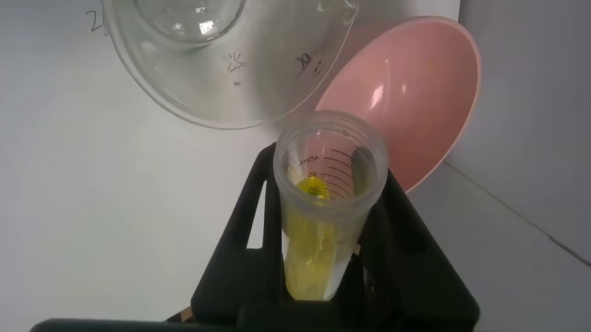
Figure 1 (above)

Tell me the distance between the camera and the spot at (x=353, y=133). ~11.0 centimetres
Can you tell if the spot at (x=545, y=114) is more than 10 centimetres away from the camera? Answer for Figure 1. Yes
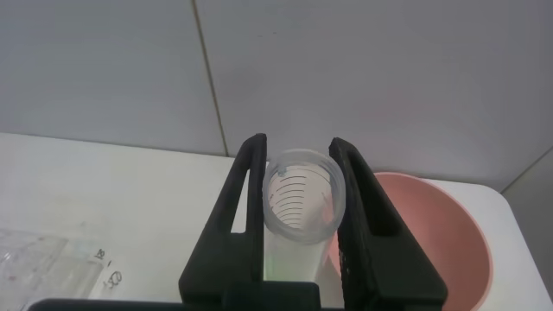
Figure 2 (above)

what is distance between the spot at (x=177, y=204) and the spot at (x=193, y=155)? ~8.4 centimetres
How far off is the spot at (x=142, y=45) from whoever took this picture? ~30.1 centimetres
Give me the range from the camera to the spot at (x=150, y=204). ~37.5 centimetres
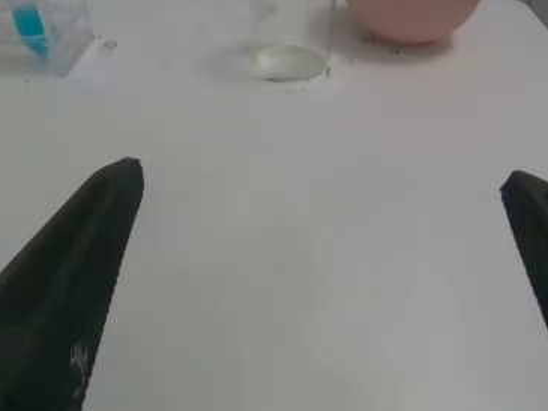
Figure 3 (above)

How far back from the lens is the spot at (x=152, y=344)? ~24.5 centimetres
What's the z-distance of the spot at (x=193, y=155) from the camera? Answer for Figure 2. ~42.7 centimetres
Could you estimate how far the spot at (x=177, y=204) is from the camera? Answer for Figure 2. ~37.4 centimetres
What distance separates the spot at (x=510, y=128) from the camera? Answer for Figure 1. ~28.7 centimetres
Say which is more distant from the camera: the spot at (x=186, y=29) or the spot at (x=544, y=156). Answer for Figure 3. The spot at (x=186, y=29)
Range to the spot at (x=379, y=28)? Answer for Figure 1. ~17.1 centimetres
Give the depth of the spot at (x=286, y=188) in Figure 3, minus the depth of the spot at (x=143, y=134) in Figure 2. -8.5 centimetres
